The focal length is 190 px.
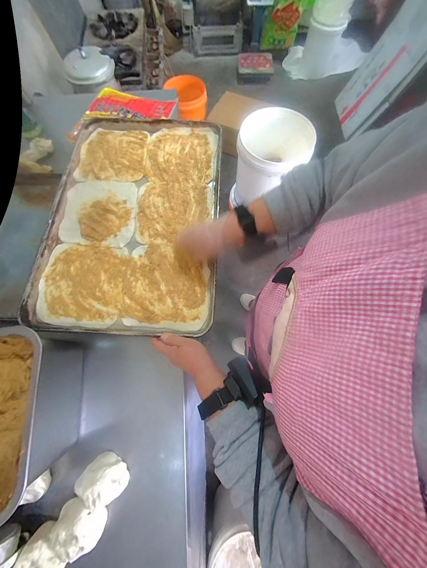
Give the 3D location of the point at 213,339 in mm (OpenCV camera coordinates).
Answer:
(-1, 354, 1247)

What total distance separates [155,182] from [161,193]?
0.035 m

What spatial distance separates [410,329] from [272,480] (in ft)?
0.763

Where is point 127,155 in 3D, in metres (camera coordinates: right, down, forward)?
(-0.242, -0.365, 0.549)

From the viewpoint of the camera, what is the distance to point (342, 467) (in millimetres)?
142

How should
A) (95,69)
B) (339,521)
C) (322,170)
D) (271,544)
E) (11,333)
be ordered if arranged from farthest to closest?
(95,69) → (11,333) → (322,170) → (271,544) → (339,521)

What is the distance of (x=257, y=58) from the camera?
6.274 ft

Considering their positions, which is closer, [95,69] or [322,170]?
[322,170]

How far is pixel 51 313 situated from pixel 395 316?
1.833 feet

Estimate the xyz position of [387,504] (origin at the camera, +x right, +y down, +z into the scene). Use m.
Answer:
(0.106, 0.135, 0.119)

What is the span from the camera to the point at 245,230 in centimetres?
34.9

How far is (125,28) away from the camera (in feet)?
4.895

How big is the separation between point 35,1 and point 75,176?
58.23 inches

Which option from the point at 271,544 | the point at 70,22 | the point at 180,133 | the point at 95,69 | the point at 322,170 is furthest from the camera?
the point at 70,22

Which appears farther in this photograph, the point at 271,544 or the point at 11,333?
the point at 11,333

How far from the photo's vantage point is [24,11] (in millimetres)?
1024

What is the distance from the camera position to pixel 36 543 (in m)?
0.342

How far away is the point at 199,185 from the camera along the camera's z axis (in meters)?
0.514

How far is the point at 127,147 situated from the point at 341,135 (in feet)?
7.395

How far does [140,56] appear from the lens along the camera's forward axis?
1.448 m

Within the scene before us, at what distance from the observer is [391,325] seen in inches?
5.38

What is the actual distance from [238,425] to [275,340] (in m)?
0.140

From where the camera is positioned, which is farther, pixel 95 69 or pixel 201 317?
pixel 95 69
